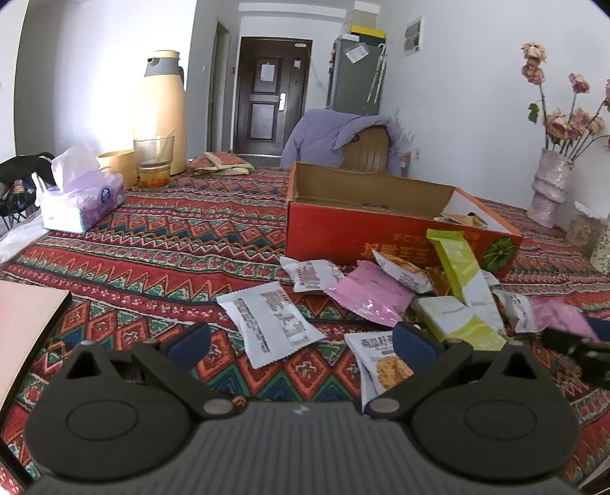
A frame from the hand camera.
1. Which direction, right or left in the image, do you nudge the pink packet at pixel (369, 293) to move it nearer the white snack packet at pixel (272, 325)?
left
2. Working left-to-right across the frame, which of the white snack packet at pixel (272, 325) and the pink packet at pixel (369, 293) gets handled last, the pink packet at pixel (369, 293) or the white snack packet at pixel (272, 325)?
the pink packet
